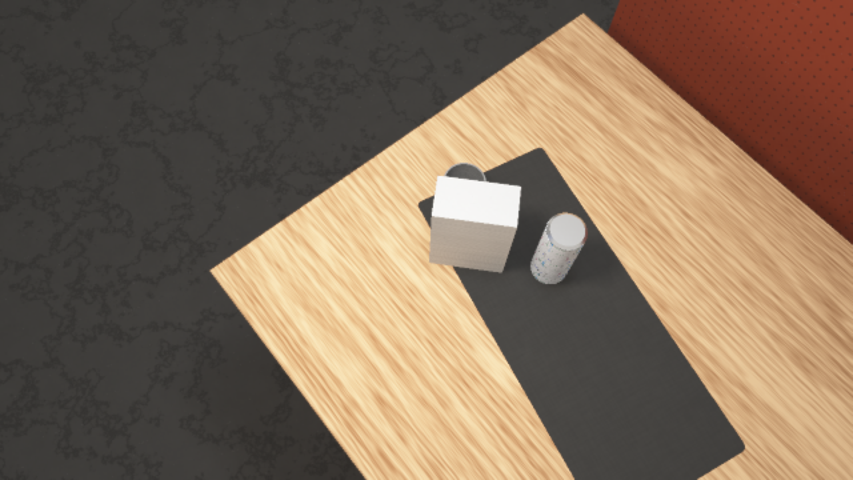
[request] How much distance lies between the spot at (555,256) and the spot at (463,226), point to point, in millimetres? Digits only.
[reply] 130
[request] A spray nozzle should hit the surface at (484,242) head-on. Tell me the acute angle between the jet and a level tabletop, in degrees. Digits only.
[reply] 0
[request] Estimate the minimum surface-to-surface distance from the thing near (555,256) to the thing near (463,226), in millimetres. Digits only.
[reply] 40
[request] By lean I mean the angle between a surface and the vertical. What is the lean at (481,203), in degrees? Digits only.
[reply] 90
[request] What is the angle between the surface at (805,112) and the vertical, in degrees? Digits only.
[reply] 0
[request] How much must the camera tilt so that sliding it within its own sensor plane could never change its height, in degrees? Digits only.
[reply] 24
